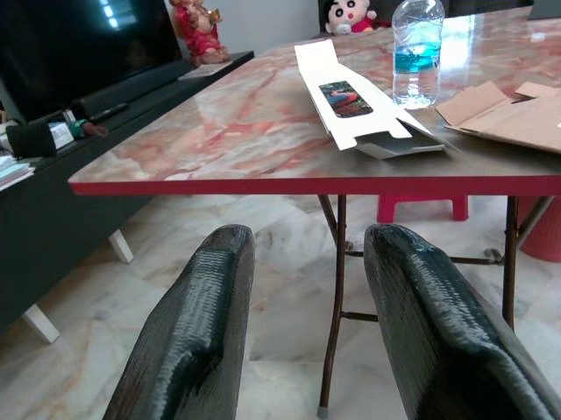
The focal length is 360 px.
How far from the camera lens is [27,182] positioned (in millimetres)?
993

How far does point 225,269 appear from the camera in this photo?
6.8 cm

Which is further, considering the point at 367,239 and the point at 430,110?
the point at 430,110

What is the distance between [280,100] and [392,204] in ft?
3.017

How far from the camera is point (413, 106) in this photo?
1.389 feet

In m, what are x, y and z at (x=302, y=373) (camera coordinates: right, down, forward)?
(0.057, 0.440, 0.944)

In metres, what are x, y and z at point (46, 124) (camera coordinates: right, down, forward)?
(-0.696, -0.245, 1.057)

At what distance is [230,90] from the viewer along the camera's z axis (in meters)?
0.709

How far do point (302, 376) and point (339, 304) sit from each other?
218mm

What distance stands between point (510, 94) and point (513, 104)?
0.064 meters

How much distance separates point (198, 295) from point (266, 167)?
312 mm

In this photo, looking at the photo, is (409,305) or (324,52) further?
(324,52)

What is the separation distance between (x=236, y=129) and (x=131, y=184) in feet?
0.521

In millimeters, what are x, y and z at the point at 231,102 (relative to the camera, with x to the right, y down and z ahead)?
(-86, -181, 618)

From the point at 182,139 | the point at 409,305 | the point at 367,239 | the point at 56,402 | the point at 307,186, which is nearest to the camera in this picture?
the point at 409,305

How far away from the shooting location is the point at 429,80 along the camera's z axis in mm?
406

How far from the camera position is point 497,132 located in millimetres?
298

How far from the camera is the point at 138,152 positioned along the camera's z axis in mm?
491

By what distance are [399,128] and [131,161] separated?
1.123ft

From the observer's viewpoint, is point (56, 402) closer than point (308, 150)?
No

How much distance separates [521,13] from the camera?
833 millimetres

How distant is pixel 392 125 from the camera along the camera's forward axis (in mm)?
301

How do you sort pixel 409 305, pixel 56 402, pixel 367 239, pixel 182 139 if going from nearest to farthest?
1. pixel 409 305
2. pixel 367 239
3. pixel 182 139
4. pixel 56 402
